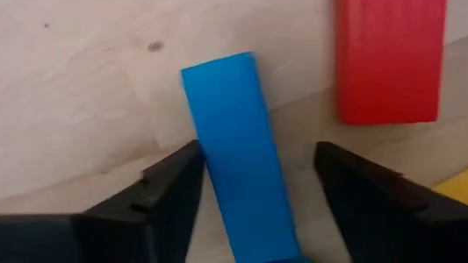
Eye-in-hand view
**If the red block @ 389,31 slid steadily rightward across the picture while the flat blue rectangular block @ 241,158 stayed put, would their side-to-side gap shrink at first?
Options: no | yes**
no

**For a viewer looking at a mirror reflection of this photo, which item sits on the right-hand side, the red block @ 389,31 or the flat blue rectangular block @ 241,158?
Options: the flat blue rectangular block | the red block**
the flat blue rectangular block

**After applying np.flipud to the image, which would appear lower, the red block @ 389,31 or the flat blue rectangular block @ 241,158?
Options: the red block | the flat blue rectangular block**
the red block

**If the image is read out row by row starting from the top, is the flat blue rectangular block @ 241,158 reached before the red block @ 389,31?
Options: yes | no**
no

